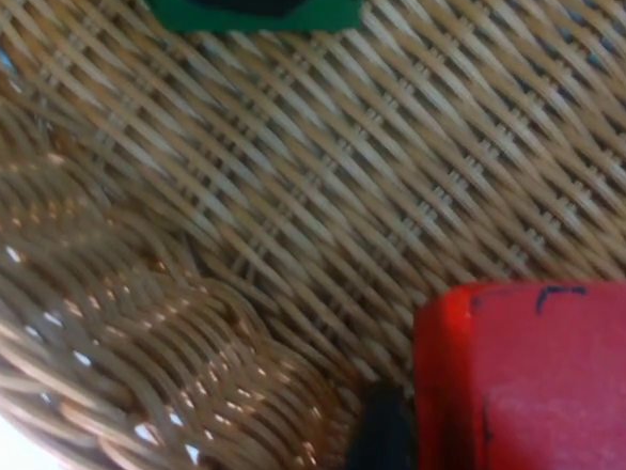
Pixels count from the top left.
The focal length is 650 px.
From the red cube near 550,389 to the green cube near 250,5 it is 9 centimetres.
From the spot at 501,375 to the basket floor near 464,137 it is 8 centimetres.
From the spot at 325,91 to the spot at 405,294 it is 5 centimetres.
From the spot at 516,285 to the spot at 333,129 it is 7 centimetres.
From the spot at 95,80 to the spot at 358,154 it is 7 centimetres.
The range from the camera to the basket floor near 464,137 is 16 centimetres.
